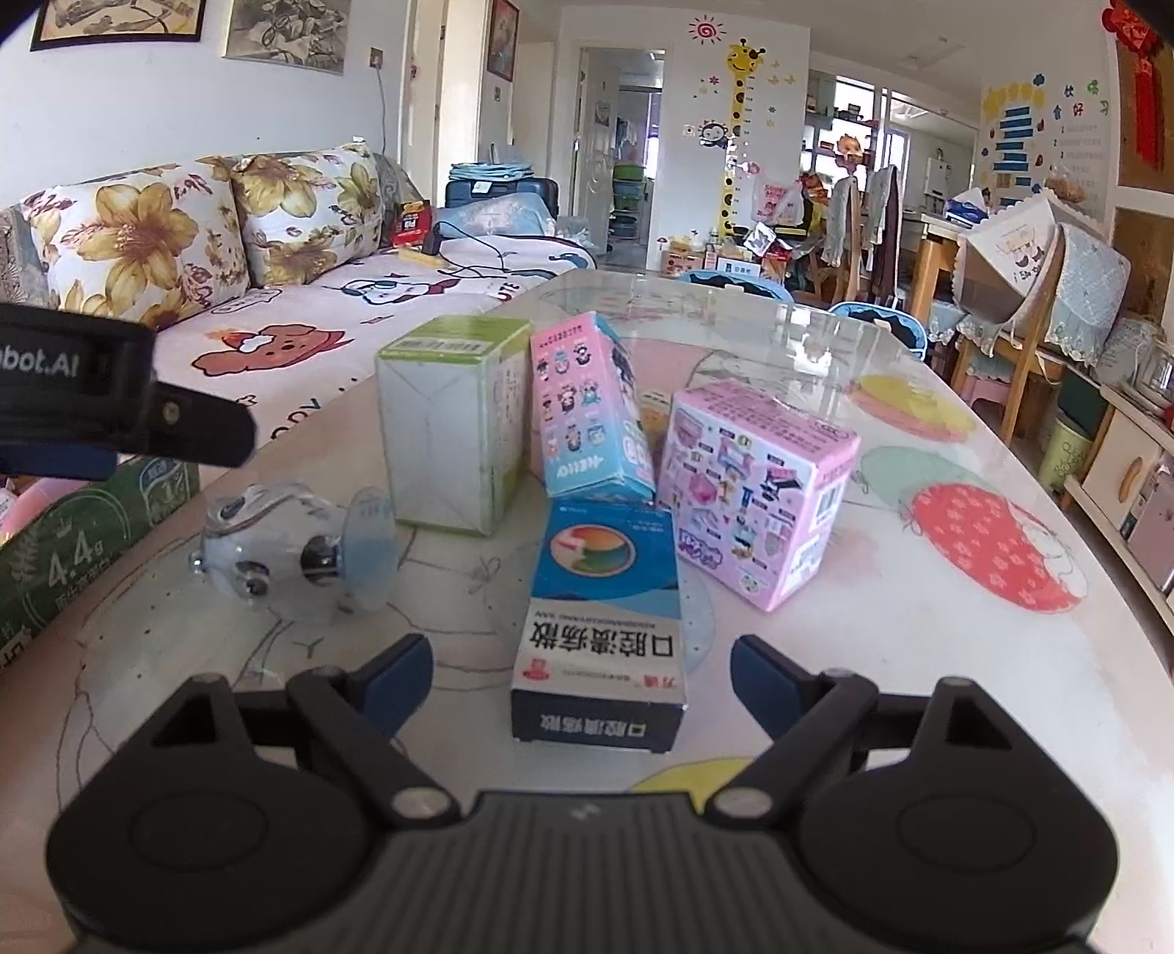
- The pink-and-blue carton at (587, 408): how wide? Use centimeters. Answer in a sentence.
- Measured across, the pink-and-blue carton at (587, 408) comes to 4.3 centimeters.
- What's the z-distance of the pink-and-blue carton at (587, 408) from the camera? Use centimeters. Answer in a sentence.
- From where the picture was taken, the pink-and-blue carton at (587, 408) is about 20.8 centimeters away.
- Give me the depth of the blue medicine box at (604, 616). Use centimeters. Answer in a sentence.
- The blue medicine box at (604, 616) is at a depth of 15.8 centimeters.
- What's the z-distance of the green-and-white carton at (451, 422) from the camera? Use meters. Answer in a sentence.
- Along the camera's viewing axis, the green-and-white carton at (451, 422) is 0.197 meters out.
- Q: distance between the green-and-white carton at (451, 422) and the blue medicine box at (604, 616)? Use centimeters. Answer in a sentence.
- The distance separating the green-and-white carton at (451, 422) and the blue medicine box at (604, 616) is roughly 9.3 centimeters.
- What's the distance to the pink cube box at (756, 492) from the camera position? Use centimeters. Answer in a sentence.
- The range from the camera to the pink cube box at (756, 492) is 18.2 centimeters.
